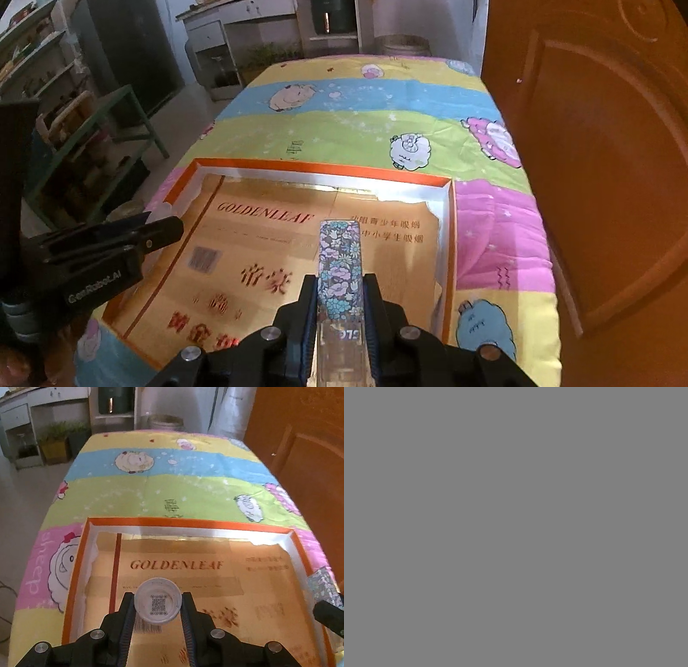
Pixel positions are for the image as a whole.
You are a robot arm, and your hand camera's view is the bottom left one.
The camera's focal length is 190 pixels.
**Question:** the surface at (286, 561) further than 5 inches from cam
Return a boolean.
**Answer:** True

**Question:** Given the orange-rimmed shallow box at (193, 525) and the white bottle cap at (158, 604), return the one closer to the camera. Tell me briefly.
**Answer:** Going with the white bottle cap.

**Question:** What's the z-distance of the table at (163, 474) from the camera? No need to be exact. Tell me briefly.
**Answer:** 14 inches from the camera.

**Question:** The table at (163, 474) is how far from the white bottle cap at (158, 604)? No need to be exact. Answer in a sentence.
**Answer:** They're about 12 inches apart.

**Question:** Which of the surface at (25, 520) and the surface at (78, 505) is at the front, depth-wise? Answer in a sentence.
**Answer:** It's the surface at (78, 505).

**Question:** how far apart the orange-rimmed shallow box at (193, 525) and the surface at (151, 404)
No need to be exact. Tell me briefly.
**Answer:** Just about 68 inches.

